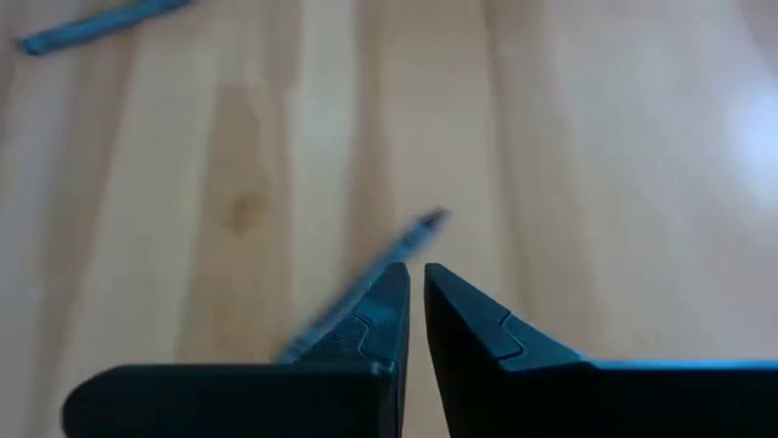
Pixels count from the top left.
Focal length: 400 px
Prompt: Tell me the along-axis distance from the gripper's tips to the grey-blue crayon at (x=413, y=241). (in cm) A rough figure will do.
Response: In the pointing direction, the distance still to close between the jaws and the grey-blue crayon at (x=413, y=241) is 4cm.

